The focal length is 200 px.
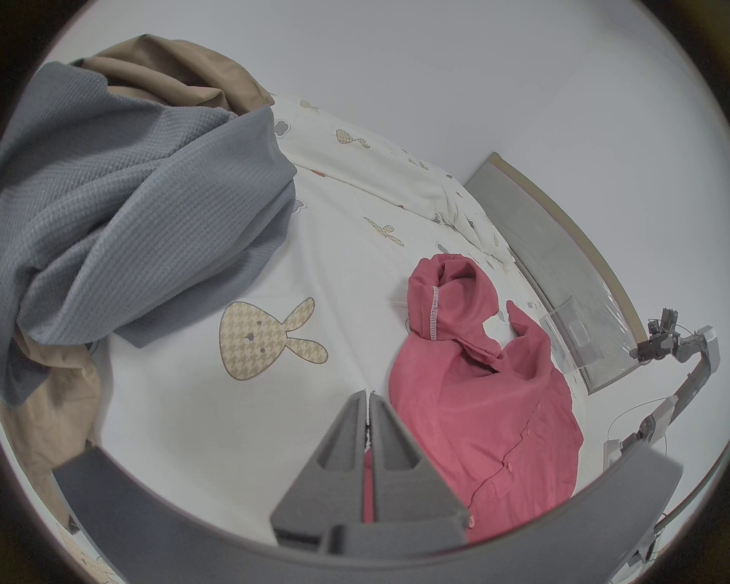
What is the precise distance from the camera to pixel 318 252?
8.19 inches

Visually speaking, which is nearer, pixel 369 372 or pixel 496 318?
pixel 369 372

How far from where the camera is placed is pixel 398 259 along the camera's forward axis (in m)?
0.285

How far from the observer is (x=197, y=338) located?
106 mm

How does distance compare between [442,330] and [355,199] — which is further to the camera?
[355,199]

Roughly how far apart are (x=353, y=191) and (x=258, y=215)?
0.998 ft

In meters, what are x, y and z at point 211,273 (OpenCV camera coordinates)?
(-0.097, -0.012, 0.105)

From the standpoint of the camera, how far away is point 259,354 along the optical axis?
125 millimetres

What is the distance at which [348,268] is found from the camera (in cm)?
21.9

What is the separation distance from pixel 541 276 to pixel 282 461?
1.304 meters

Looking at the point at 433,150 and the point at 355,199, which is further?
the point at 433,150

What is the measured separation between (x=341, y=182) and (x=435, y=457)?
453 mm

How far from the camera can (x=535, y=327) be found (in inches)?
15.53

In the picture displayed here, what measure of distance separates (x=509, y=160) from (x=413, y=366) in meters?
1.643

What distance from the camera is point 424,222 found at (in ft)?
1.540

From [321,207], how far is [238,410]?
261 millimetres

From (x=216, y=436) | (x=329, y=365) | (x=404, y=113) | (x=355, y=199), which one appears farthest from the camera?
(x=404, y=113)

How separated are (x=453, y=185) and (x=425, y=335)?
0.988 m

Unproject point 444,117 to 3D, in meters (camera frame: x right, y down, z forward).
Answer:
(0.397, -0.875, 0.737)

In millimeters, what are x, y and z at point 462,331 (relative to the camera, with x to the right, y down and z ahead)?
(90, 36, 170)

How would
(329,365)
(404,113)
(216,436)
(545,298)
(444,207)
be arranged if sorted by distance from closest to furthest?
(216,436) → (329,365) → (444,207) → (404,113) → (545,298)

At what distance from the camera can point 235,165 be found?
8.9cm

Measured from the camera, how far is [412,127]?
75.0 cm
